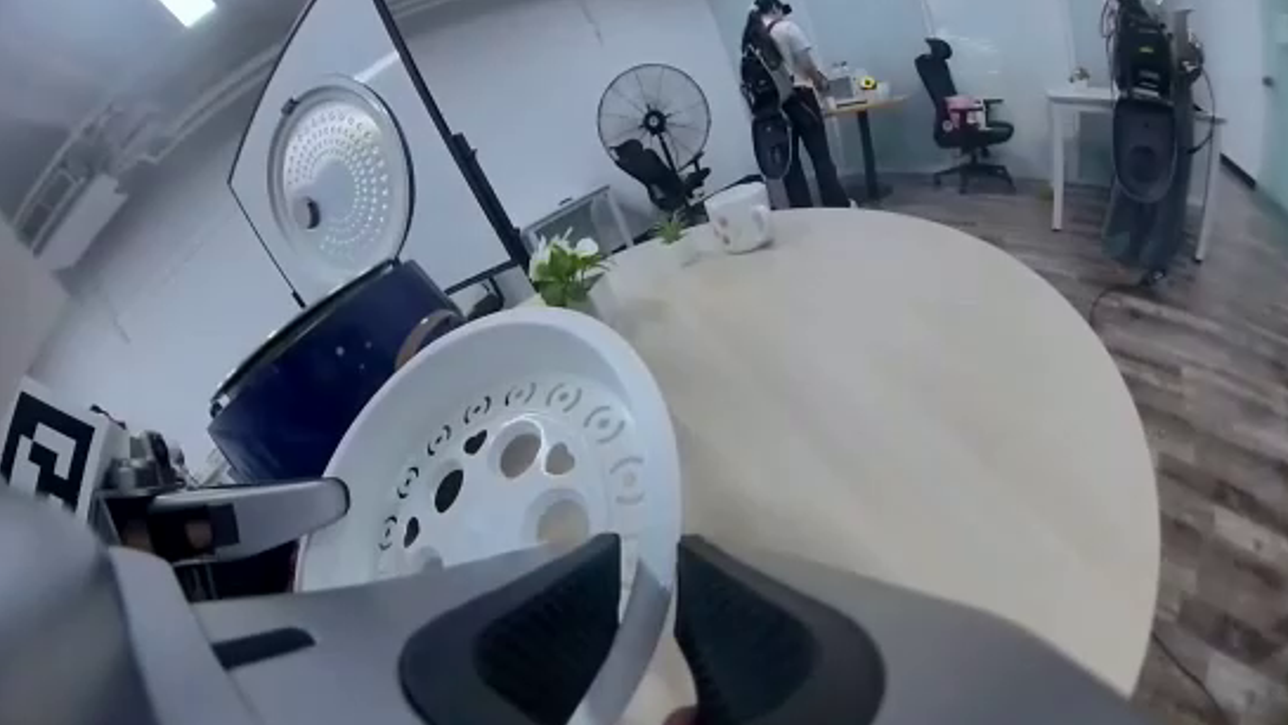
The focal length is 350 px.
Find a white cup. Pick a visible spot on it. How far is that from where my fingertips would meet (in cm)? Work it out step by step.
Where the fingertips would meet: at (629, 531), depth ~ 10.7 cm
White cup: at (740, 211), depth ~ 49.4 cm
Ahead = object depth - fingertip depth = 49.4 - 10.7 = 38.7 cm
Right of the fingertips ~ 13.8 cm
Down from the fingertips ~ -27.9 cm
Straight-line distance = sqrt(ahead**2 + right**2 + down**2) = sqrt(38.7**2 + 13.8**2 + (-27.9)**2) = 49.7 cm
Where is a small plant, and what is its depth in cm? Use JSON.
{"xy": [561, 270], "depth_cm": 43.3}
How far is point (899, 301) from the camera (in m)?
0.30
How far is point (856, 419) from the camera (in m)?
0.23
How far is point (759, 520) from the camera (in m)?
0.20
